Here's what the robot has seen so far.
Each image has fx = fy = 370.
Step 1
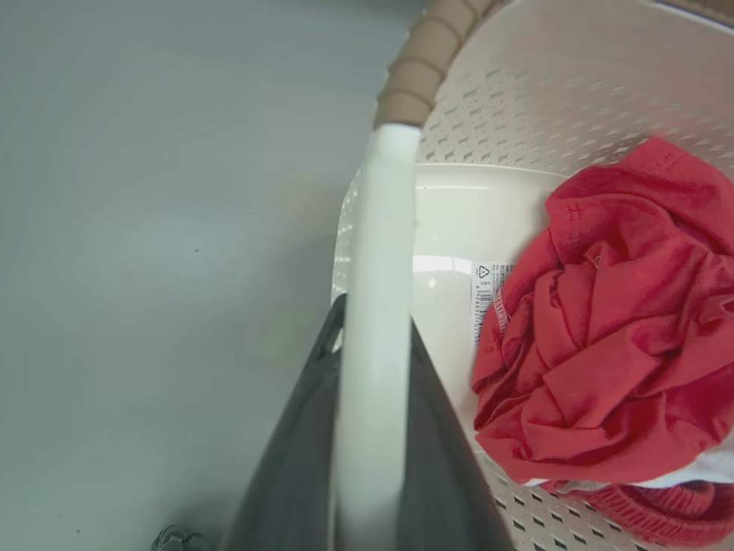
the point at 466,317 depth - 0.22 m
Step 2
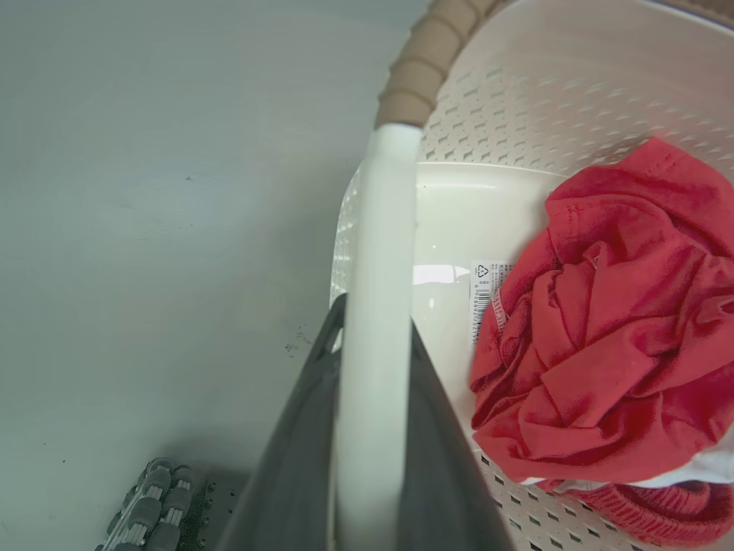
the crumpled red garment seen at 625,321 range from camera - 0.18 m
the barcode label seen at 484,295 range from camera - 0.22 m
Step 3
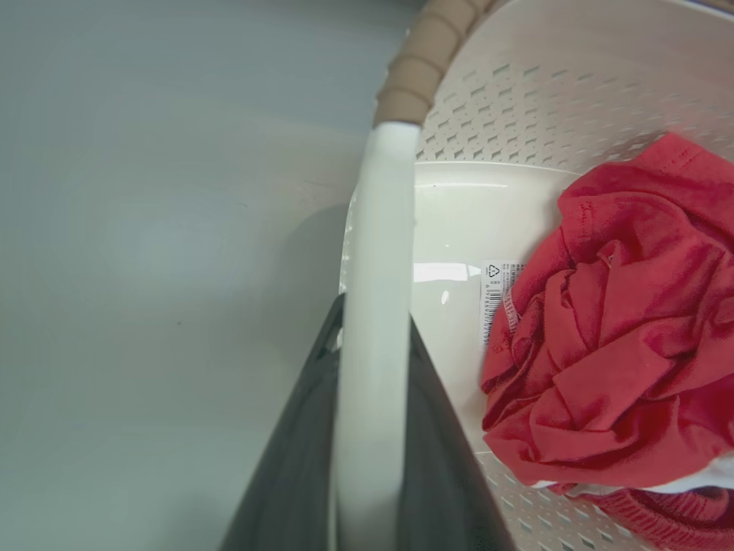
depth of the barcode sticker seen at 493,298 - 0.21 m
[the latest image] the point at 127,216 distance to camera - 0.19 m
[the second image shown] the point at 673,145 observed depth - 0.18 m
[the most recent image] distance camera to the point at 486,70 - 0.14 m
